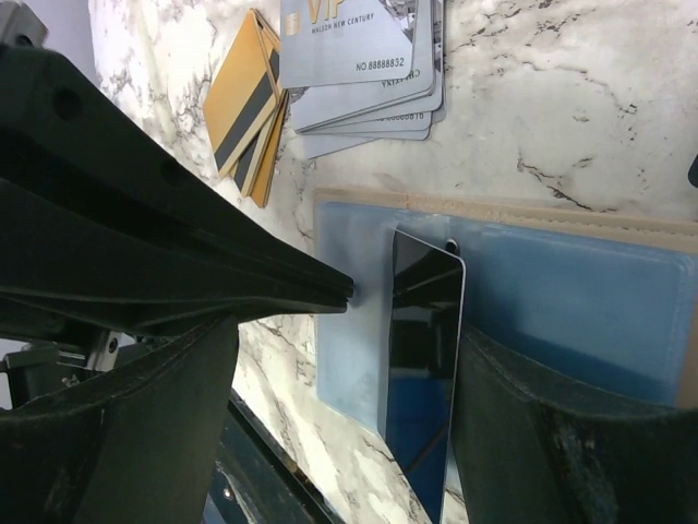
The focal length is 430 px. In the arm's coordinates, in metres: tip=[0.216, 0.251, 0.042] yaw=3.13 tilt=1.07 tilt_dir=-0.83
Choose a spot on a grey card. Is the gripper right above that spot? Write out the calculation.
Grey card: at (335, 40)
Spot straight below the gripper: (384, 308)
Error right in the image ≈ -0.029 m
Error up in the image ≈ 0.103 m
Image right, in the arm's axes = (cos(yaw), sin(yaw)) = (cos(3.13), sin(3.13)) = (-1.000, 0.012)
Image up, in the arm's axes = (-sin(yaw), cos(yaw)) = (-0.012, -1.000)
Move = error right × image right + error up × image up = -0.029 × (-1.000, 0.012) + 0.103 × (-0.012, -1.000) = (0.028, -0.103) m
Goal = tip + move = (0.216, 0.251) + (0.028, -0.103) = (0.244, 0.148) m
Length of the move = √(0.028² + (-0.103)²) = 0.107 m
Lined up (within 0.02 m)? 0.107 ≥ 0.02, so no
